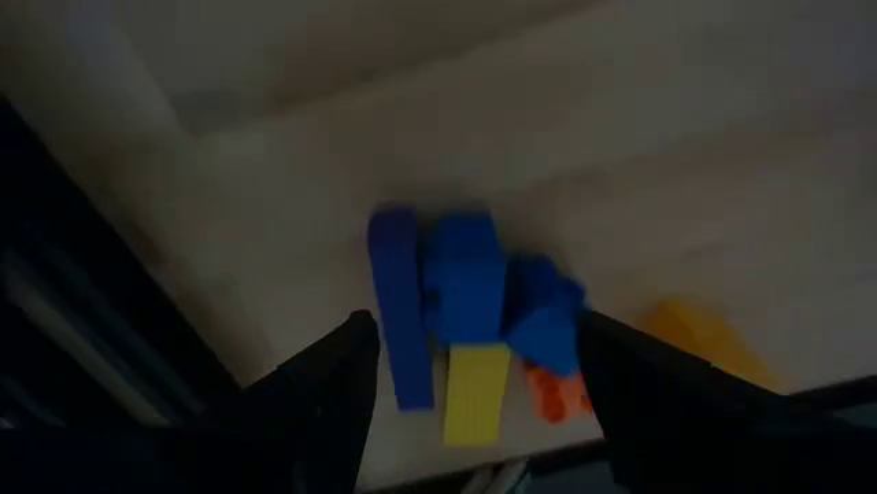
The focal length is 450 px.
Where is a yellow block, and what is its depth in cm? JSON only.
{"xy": [480, 362], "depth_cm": 17.3}
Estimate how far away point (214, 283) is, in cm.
17.0
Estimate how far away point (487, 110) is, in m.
0.138
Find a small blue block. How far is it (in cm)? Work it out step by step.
Pixel: (543, 295)
Endpoints: (540, 365), (547, 258)
Size in the image = sqrt((547 - 540)^2 + (365 - 258)^2) = 107 px
True size ≈ 3.8 cm
Distance = focal length * true size / size in the image = 450 * 3.8 / 107 = 16.0 cm
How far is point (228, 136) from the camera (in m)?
0.139
